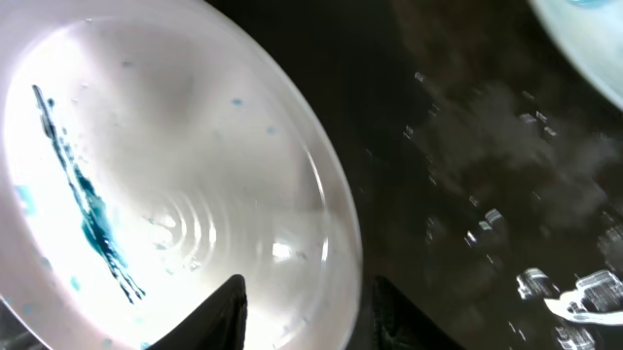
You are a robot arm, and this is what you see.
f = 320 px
**how much sideways and how much vertical for the gripper to target the wet plate at (185, 175)
(Unit: centimeters) Digits only. Positive means left and down.**
[4.9, -1.8]

**What is the distance between the camera and the wet plate at (185, 175) in centimeters? Digits only.**
12.6

